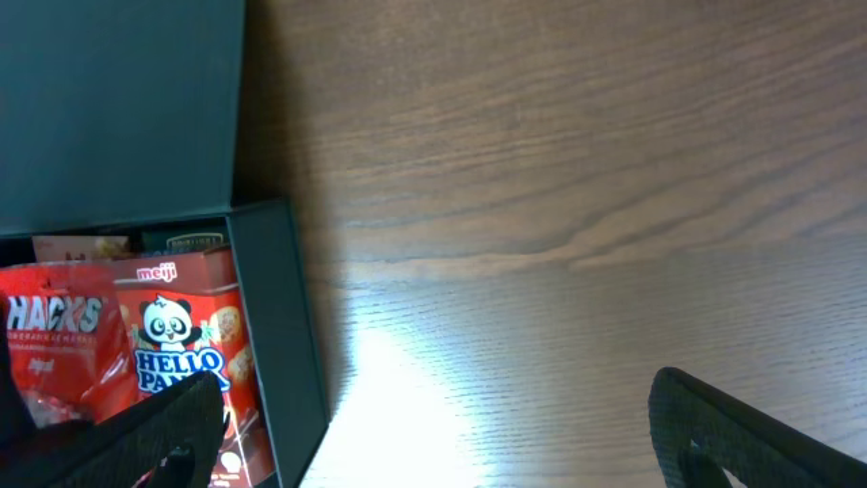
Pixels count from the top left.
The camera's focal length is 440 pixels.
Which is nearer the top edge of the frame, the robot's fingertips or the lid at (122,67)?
The lid at (122,67).
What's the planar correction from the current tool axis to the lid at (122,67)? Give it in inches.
Left 7.3 in / up 2.3 in.
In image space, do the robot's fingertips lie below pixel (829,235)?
Yes.
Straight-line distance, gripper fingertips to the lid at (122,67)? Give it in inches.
About 11.2 in.
